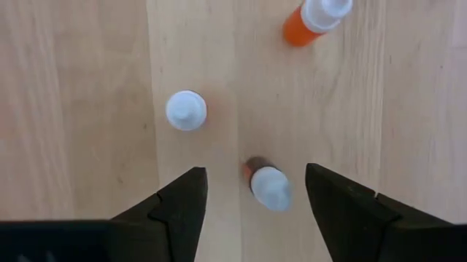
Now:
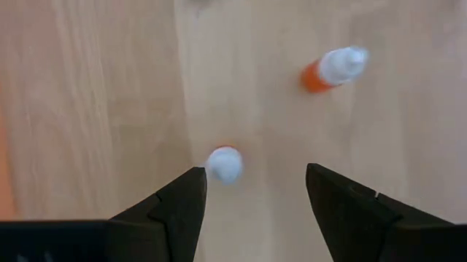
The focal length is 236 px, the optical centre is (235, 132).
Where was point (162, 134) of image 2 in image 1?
[121, 78]
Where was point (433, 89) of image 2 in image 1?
[420, 52]
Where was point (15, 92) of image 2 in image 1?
out of view
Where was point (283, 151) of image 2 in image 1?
[258, 107]
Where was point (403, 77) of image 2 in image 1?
[391, 36]
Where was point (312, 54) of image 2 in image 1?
[297, 1]
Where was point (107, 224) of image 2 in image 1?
on the gripper
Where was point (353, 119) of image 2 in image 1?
[335, 78]
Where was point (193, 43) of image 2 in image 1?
out of view
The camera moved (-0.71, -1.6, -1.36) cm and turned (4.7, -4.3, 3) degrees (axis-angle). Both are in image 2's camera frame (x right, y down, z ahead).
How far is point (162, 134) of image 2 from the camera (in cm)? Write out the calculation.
In image 1: (121, 78)
Lens distortion: small
With the camera's turn undone = (121, 78) rotated by (-4.7, 4.3, -3) degrees = (141, 105)
Disparity in y = 105 - 134 = -29 px
Pixels from centre = 105 - 132 = -27 px
Depth = (focal length * move down - pixels from centre * move ahead) / disparity = (236 * (-1.6) - (-27) * (-1.36)) / (-29) = (-377.6 - 36.72) / (-29) = -414.32 / (-29) = 14.3 cm
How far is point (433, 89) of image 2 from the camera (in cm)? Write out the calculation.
In image 1: (420, 52)
Lens distortion: small
With the camera's turn undone = (420, 52) rotated by (-4.7, 4.3, -3) degrees = (441, 58)
Disparity in y = 58 - 89 = -31 px
Pixels from centre = 58 - 132 = -74 px
Depth = (focal length * move down - pixels from centre * move ahead) / disparity = (236 * (-1.6) - (-74) * (-1.36)) / (-31) = (-377.6 - 100.64) / (-31) = -478.24 / (-31) = 15.4 cm
